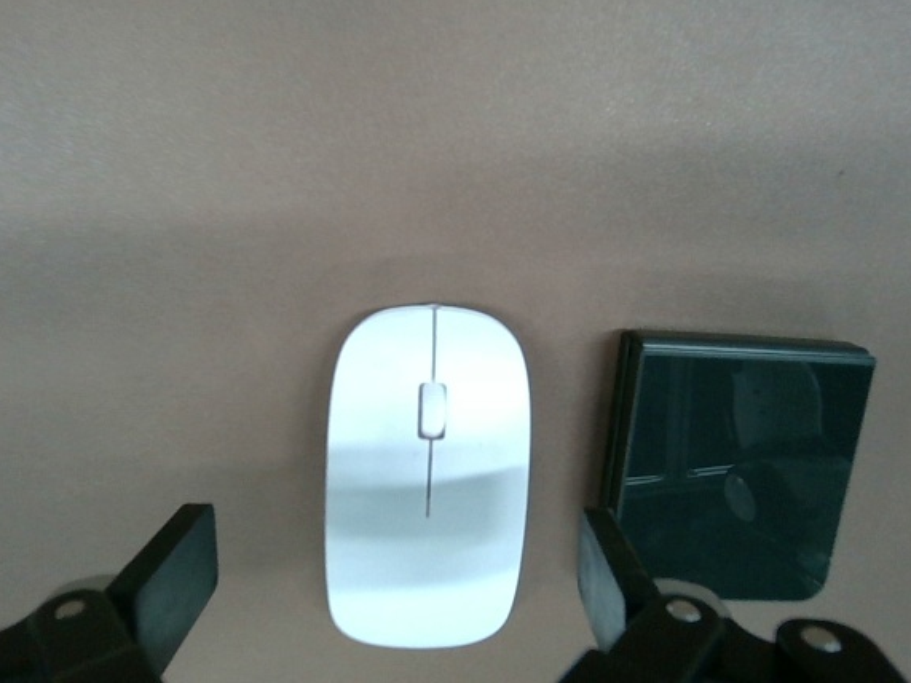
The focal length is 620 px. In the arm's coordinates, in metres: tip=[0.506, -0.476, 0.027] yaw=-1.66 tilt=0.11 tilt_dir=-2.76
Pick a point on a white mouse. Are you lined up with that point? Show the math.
White mouse: pixel (428, 476)
Going straight down, the gripper lands at: (397, 529)
Offset right in the picture ~ 0.010 m
Offset up in the picture ~ 0.016 m
Picture right, in the arm's axes = (cos(yaw), sin(yaw)) = (cos(-1.66), sin(-1.66)) = (-0.089, -0.996)
Picture up, in the arm's axes = (-sin(yaw), cos(yaw)) = (0.996, -0.089)
Move = offset right * picture right + offset up * picture up = 0.010 * (-0.089, -0.996) + 0.016 * (0.996, -0.089) = (0.015, -0.011) m
New position = tip + move = (0.506, -0.476) + (0.015, -0.011) = (0.521, -0.487) m
Length of the move = sqrt(0.015**2 + (-0.011)**2) = 0.019 m
Lined up (within 0.02 m)? 0.019 < 0.02, so yes
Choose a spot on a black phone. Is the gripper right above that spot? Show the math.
Black phone: pixel (742, 461)
Going straight down, the gripper lands at: (397, 529)
Offset right in the picture ~ 0.105 m
Offset up in the picture ~ 0.009 m
Picture right, in the arm's axes = (cos(yaw), sin(yaw)) = (cos(-1.66), sin(-1.66)) = (-0.089, -0.996)
Picture up, in the arm's axes = (-sin(yaw), cos(yaw)) = (0.996, -0.089)
Move = offset right * picture right + offset up * picture up = 0.105 * (-0.089, -0.996) + 0.009 * (0.996, -0.089) = (0.000, -0.105) m
New position = tip + move = (0.506, -0.476) + (0.000, -0.105) = (0.506, -0.581) m
Length of the move = sqrt(0.000**2 + (-0.105)**2) = 0.105 m
Lined up (within 0.02 m)? 0.105 >= 0.02, so no
